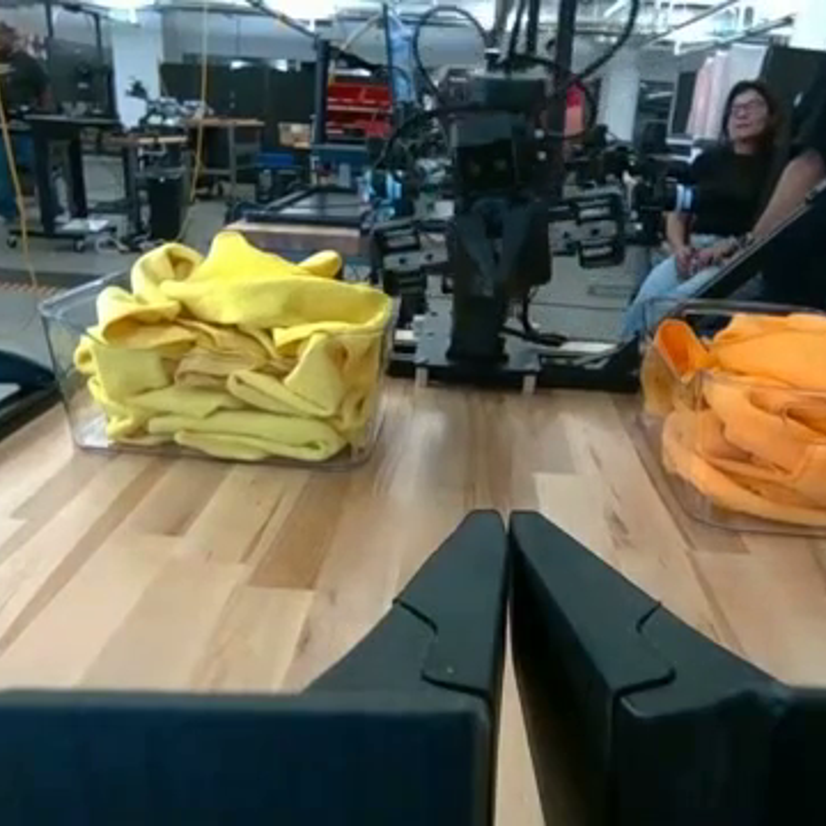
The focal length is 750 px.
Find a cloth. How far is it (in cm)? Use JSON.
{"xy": [792, 432], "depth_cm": 48.0}
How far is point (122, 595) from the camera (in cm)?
39.5
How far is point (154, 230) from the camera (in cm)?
455.2
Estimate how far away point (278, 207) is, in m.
2.146
